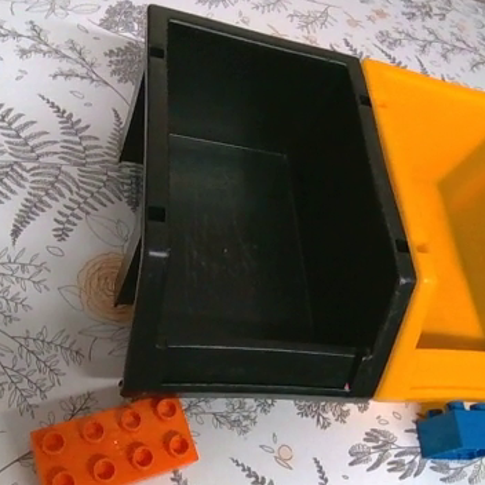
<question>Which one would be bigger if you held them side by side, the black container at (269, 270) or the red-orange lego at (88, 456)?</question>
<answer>The black container</answer>
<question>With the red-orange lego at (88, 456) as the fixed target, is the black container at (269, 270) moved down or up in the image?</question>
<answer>Down</answer>
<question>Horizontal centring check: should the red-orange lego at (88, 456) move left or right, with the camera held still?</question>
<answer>Right</answer>
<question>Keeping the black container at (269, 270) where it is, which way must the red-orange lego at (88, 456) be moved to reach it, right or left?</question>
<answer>Right</answer>
